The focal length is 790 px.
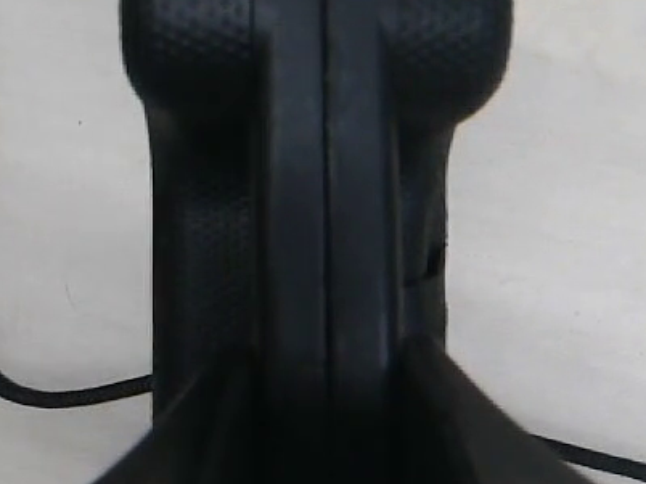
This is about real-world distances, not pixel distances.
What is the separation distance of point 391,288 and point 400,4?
1.55 inches

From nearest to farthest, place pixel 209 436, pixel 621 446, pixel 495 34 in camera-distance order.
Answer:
pixel 209 436 < pixel 495 34 < pixel 621 446

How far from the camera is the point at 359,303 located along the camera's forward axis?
4.20 inches

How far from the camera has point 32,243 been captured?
0.32 meters

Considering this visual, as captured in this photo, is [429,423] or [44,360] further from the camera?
[44,360]

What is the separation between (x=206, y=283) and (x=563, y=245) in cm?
22.5

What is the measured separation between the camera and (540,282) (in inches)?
12.75

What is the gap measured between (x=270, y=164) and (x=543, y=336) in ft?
0.79

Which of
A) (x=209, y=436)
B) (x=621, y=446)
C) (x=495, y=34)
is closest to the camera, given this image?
(x=209, y=436)

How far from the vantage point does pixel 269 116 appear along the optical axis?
0.354 ft

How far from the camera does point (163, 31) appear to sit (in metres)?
0.11

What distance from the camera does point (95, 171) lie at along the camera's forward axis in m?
0.33

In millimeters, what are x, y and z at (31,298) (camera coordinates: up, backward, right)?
(-23, -323, -120)

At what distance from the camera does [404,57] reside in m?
0.11

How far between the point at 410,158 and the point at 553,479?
6.9 cm

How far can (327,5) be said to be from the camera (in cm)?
10.9

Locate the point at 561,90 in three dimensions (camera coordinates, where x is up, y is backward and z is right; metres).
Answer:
(0.062, -0.327, 0.097)

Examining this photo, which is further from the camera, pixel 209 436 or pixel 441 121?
pixel 441 121

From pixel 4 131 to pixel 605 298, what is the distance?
10.04 inches

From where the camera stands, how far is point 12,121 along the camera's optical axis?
0.33m

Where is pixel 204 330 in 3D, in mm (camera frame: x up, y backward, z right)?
(-15, -132, -20)

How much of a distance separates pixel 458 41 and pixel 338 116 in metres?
0.02

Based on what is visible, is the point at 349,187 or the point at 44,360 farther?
the point at 44,360
